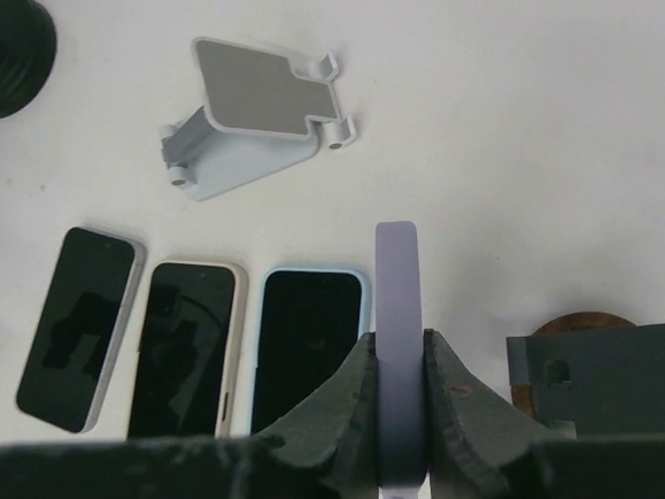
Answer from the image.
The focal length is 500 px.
- How long is the phone @ (76, 342) physically?
- That's around 5.7 in.
